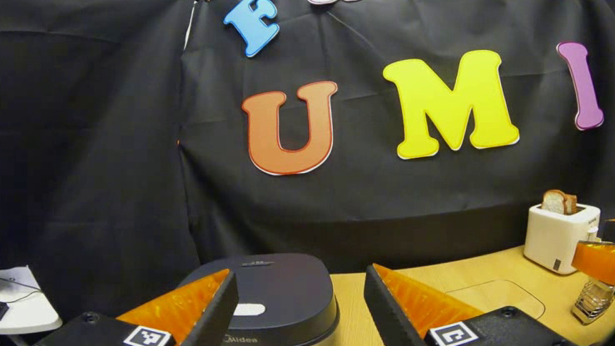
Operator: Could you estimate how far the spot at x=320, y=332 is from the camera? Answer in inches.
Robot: around 9.3 inches
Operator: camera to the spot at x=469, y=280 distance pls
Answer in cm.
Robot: around 49.6 centimeters
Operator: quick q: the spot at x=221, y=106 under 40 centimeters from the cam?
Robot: no
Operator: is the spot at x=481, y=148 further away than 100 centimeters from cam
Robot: no
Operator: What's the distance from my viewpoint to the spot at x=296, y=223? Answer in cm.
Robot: around 75.9 centimeters
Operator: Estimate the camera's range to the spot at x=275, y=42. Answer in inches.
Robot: around 31.9 inches
